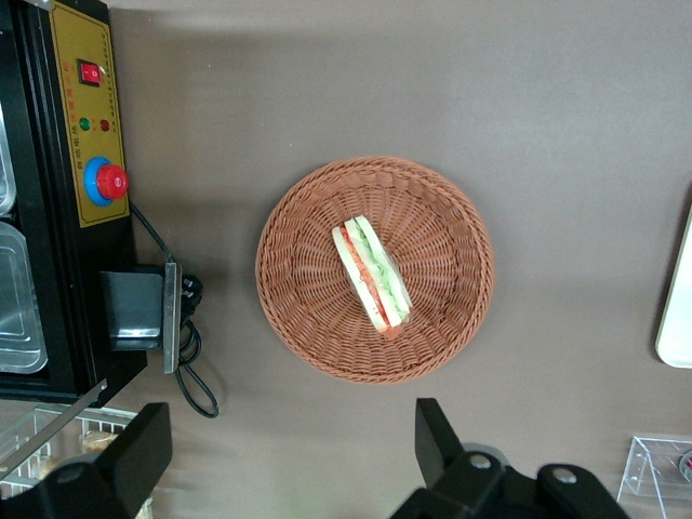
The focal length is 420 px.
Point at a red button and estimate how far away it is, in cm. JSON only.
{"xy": [111, 177], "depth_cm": 49.3}
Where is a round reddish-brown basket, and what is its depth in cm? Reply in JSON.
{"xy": [428, 226], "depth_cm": 53.5}
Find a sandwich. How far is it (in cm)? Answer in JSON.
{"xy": [373, 273], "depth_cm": 48.2}
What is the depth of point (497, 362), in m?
0.594
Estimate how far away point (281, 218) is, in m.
0.512
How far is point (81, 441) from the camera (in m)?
0.693
